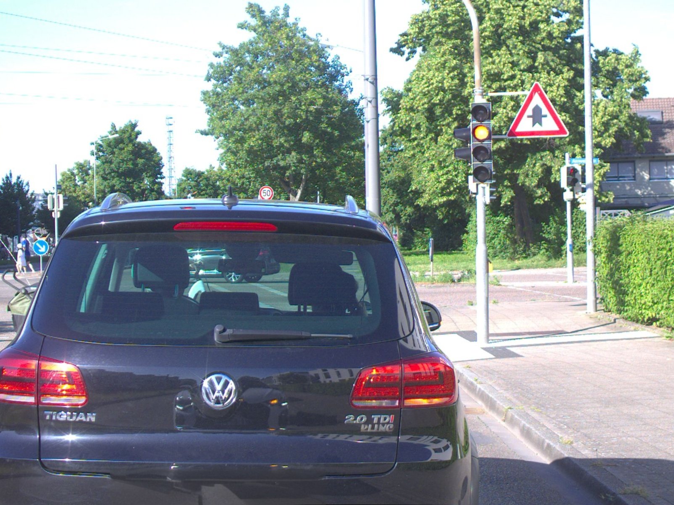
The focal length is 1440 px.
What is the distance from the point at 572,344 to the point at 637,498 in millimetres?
11086

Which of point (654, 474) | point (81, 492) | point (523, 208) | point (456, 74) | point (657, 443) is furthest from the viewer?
point (523, 208)

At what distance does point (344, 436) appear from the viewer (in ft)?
15.4

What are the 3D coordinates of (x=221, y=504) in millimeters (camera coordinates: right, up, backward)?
(-367, -798, -4592)

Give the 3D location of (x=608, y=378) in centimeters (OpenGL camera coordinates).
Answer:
(269, -124, -1430)

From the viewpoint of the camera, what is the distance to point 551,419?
37.5 ft

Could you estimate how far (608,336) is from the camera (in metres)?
19.9

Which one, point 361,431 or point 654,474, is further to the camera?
point 654,474

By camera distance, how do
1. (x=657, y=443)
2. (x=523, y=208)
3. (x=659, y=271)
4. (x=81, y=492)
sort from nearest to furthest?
1. (x=81, y=492)
2. (x=657, y=443)
3. (x=659, y=271)
4. (x=523, y=208)

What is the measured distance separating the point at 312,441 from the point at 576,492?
4.63 metres

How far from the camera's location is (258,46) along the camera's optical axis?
68.4 metres

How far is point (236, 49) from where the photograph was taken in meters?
68.7

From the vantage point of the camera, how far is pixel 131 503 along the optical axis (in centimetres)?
459

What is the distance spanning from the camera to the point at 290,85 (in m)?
66.6

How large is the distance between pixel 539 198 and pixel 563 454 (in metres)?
43.6

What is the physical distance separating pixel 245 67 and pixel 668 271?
50.3 meters

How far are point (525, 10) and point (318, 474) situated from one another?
4587cm

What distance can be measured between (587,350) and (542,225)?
34.3 meters

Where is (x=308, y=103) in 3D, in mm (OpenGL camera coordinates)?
(-1322, 6845, -66541)

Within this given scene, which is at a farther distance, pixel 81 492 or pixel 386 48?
pixel 386 48

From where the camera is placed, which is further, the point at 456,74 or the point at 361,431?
the point at 456,74

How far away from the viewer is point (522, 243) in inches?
2208

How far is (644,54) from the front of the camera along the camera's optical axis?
51030 mm
